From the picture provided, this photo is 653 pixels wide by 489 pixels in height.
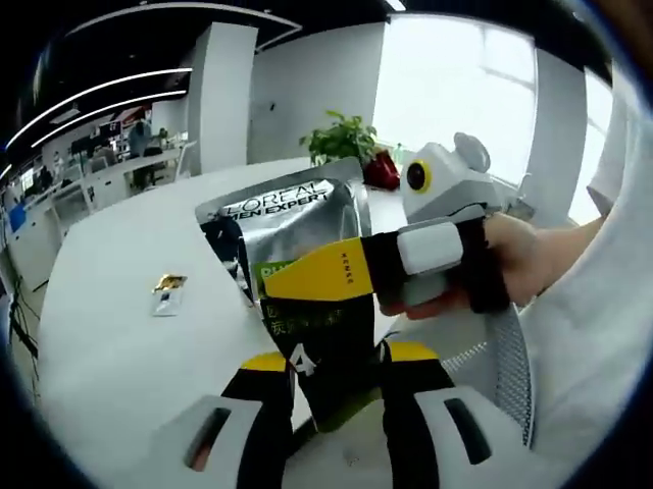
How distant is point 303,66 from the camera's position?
230.9cm

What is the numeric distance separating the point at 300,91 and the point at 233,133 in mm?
1138

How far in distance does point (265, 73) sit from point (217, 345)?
3.992 metres

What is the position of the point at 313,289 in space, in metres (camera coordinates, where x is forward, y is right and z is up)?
(0.094, -0.007, -0.020)

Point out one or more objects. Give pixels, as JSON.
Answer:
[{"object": "silver sachet", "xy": [295, 219]}]

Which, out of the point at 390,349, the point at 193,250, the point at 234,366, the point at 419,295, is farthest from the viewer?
the point at 193,250

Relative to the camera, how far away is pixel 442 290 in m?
0.119

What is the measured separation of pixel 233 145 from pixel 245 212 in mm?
3091

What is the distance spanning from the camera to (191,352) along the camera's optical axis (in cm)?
24.0

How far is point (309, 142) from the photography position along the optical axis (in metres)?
0.986

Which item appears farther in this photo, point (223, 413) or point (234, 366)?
point (234, 366)

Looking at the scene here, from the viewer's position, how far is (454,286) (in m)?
0.121

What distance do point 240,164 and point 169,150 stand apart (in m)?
1.133

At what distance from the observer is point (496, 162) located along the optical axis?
1.570 metres

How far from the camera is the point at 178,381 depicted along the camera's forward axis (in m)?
0.195

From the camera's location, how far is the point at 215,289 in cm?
35.8

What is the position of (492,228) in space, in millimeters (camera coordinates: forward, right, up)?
(109, 102, 10)

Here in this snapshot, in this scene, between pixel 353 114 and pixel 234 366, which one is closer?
pixel 234 366
